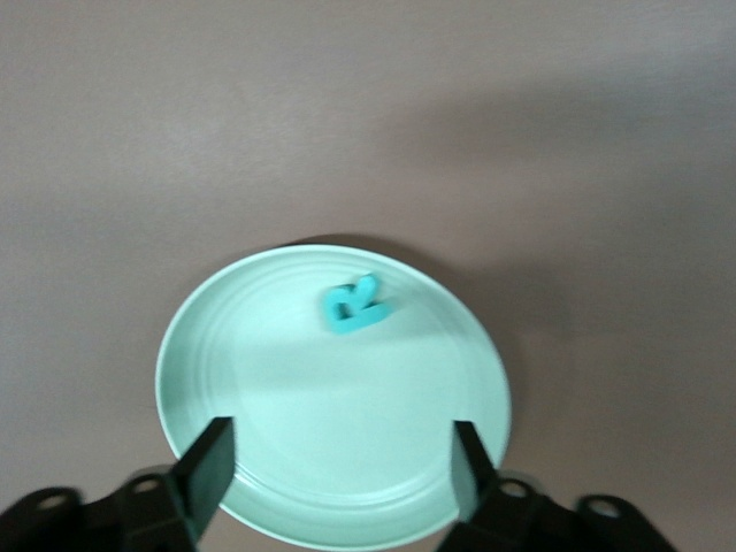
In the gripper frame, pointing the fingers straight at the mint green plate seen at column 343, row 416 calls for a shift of 0.7 centimeters left and 3.2 centimeters down.
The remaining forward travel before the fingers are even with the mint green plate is 10.9 centimeters.
